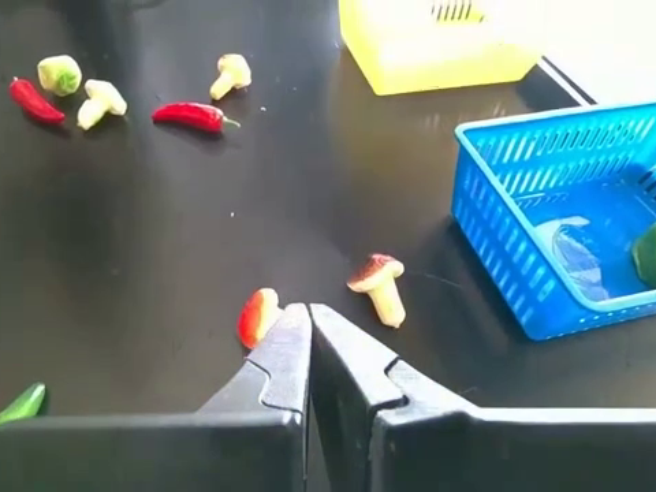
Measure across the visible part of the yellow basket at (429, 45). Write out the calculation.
Physical size ≈ 14.2 cm
Edges: (347, 47), (540, 47)
Apparent size = 540 - 347 = 193 px
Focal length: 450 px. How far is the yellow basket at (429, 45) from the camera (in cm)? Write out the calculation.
Depth = focal length * physical size / apparent size = 450 * 14.2 / 193 = 33.1 cm
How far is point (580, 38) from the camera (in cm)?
37.8
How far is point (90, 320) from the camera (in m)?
0.222
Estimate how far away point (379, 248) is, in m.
0.255
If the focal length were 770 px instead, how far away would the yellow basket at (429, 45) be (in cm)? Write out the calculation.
Depth = focal length * physical size / apparent size = 770 * 14.2 / 193 = 56.7 cm
